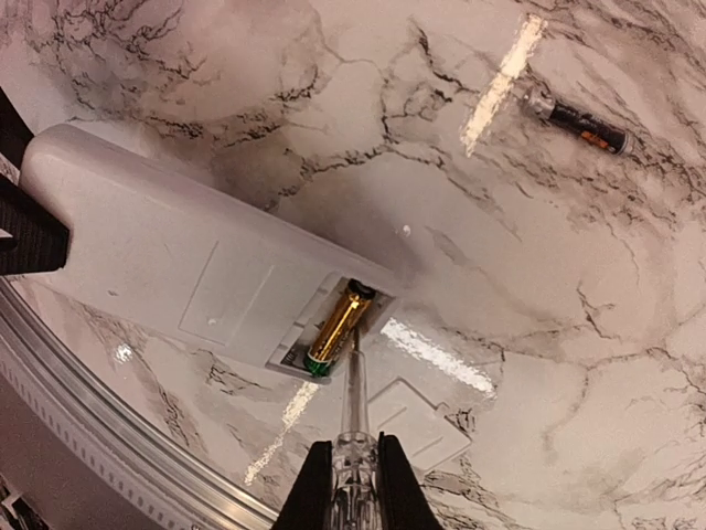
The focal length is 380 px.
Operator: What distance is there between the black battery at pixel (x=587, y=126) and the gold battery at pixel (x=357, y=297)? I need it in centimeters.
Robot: 9.8
